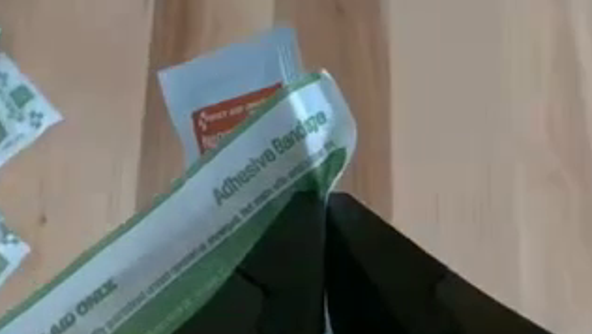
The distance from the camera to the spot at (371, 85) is 8.6 in.
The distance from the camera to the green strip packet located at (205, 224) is 4.4 in.
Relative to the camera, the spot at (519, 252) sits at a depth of 8.4 in.
